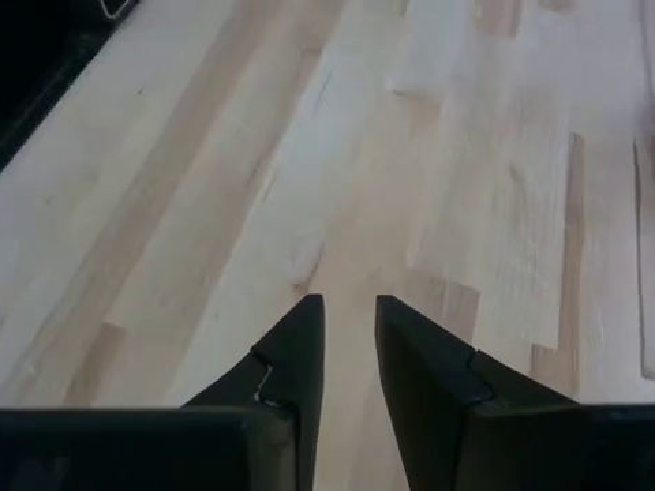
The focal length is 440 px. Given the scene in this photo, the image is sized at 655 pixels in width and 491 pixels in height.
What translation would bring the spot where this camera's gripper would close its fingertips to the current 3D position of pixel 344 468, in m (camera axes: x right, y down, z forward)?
(0.000, 0.080, 0.086)

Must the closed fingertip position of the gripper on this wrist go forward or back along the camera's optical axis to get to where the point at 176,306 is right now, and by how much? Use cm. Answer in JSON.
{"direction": "forward", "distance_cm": 11.1}

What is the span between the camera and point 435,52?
1.063ft

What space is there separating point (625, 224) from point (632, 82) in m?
0.131

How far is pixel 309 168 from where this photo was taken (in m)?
0.266

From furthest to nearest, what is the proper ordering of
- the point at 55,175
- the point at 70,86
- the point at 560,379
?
the point at 70,86, the point at 55,175, the point at 560,379

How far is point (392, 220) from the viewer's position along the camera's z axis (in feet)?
0.839

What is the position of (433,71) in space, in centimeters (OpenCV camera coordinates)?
(7.5, -12.3, 31.5)

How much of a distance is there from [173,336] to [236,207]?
7.8cm

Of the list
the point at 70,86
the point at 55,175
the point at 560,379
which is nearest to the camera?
the point at 560,379

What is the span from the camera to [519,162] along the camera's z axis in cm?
28.5

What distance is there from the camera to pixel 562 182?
0.923 feet

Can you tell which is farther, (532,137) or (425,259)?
(532,137)

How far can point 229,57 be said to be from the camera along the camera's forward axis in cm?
30.1

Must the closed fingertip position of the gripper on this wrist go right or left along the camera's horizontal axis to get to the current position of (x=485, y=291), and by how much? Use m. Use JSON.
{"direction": "right", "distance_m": 0.077}

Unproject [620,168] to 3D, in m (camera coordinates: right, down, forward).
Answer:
(0.190, -0.050, 0.292)

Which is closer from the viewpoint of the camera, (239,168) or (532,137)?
(239,168)

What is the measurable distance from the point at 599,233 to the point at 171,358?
25.1 cm

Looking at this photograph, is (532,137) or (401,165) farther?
(532,137)

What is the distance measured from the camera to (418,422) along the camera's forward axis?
0.260 ft

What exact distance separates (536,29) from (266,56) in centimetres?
21.4

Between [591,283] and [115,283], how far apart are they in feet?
0.843

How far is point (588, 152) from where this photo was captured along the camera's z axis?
29.5cm

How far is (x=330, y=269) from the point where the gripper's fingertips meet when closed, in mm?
129

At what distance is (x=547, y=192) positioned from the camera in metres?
0.276

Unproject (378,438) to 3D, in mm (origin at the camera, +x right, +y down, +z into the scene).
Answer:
(23, 88, 202)

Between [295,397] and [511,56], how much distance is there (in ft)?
1.130
